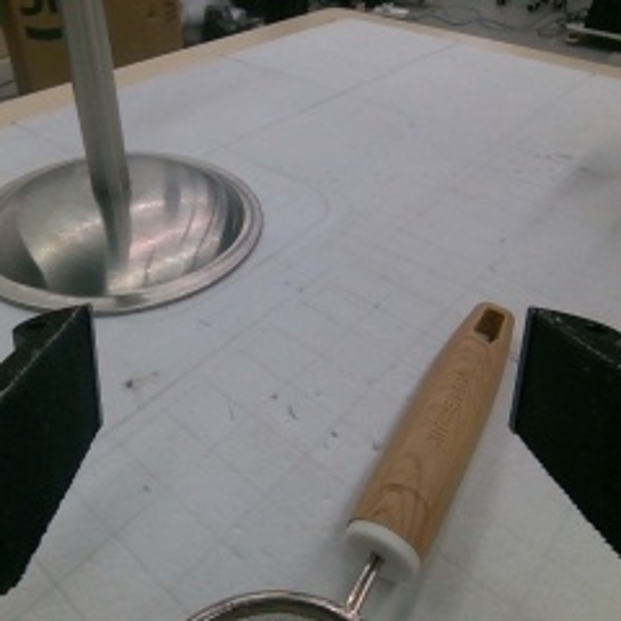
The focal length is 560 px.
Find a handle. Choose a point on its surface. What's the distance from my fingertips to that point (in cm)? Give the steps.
Where the fingertips would meet: pixel (302, 342), depth ≈ 11.2 cm
Handle: pixel (402, 511), depth ≈ 14.4 cm
Forward = object depth − fingertip depth = 14.4 − 11.2 = 3.2 cm
Right of the fingertips ≈ 2.9 cm
Down from the fingertips ≈ 4.5 cm
Total distance = √(forward² + right² + down²) = √(3.2² + 2.9² + 4.5²) = 6.2 cm
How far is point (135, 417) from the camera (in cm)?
19.1
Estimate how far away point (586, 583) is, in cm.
15.0
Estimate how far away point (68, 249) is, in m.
0.261
